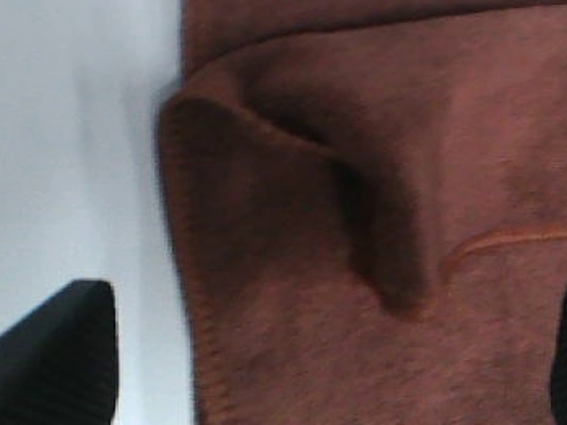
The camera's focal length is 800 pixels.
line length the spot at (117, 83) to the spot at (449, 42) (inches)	3.1
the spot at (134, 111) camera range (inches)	6.5
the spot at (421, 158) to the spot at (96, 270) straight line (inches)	3.0
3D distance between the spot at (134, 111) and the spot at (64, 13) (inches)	0.9
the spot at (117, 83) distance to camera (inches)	6.4
